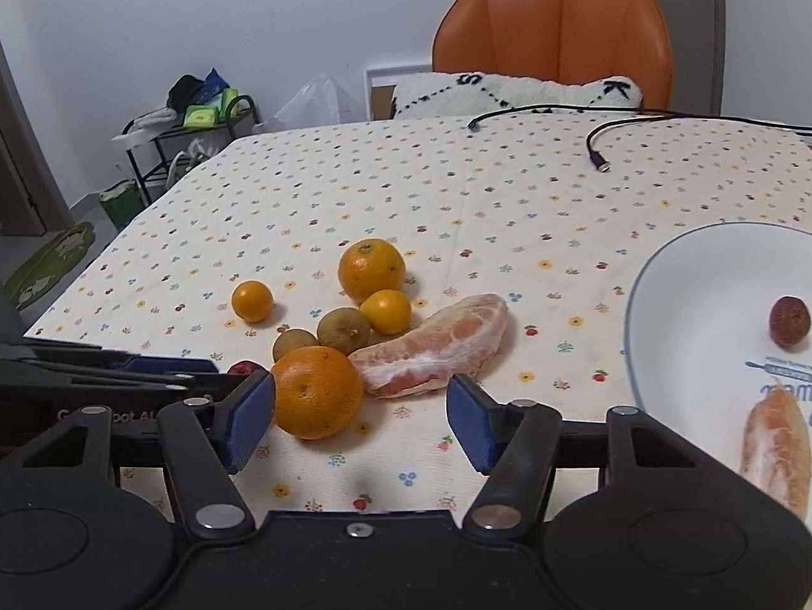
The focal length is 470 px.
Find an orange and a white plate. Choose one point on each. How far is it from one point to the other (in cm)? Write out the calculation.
Orange: pixel (319, 390), depth ~ 19.3 cm
White plate: pixel (701, 353), depth ~ 18.7 cm
Difference in the image plane ~ 18.7 cm
Depth difference = 19.3 - 18.7 = 0.6 cm
Distance = sqrt(difference in the image plane**2 + depth difference**2) = sqrt(18.7**2 + 0.6**2) = 18.7 cm
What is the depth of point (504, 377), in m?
0.216
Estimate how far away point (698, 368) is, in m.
0.181
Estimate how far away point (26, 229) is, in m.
2.527
